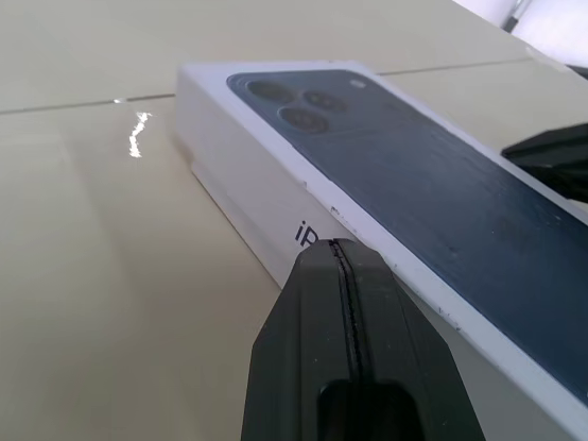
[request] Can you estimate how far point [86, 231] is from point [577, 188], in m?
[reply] 0.187m
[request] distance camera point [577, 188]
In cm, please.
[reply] 16.9cm
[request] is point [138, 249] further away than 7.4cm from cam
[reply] yes
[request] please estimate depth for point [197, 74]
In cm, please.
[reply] 14.2cm
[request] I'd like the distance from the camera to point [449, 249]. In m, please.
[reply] 0.104m
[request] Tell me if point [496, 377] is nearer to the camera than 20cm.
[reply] yes
